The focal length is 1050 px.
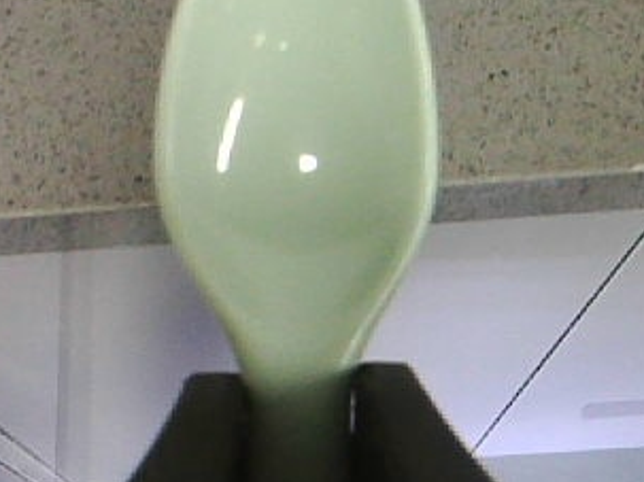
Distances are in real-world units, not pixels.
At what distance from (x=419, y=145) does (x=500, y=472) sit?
111.3cm

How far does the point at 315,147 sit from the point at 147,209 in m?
0.288

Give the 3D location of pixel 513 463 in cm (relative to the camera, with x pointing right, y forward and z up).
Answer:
(21.2, 119.9, -24.7)

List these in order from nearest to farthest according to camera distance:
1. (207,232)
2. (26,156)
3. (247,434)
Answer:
(247,434) < (207,232) < (26,156)

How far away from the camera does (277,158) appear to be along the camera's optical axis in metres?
0.132

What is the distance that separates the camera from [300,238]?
0.130m

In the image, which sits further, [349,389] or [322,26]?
[322,26]

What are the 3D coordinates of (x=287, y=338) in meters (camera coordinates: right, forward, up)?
(-0.004, 0.118, -0.011)

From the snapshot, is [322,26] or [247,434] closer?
[247,434]

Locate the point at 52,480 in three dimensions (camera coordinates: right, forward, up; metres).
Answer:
(-0.240, 0.947, -0.213)

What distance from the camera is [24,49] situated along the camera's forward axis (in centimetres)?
43.6

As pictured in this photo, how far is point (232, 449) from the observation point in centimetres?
9.9

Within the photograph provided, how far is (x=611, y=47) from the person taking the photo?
0.436 m

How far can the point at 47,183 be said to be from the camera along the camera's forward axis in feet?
1.357

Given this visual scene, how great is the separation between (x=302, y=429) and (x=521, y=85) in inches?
13.26

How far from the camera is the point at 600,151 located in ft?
1.377

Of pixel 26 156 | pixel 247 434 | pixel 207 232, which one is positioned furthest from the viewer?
pixel 26 156

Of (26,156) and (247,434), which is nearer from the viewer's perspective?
(247,434)

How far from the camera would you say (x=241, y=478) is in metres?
0.102

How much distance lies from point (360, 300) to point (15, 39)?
1.171ft

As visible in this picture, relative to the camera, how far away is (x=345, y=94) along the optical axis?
13.6cm

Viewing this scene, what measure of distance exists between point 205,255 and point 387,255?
0.87 inches

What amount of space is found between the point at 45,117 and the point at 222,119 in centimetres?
30.8
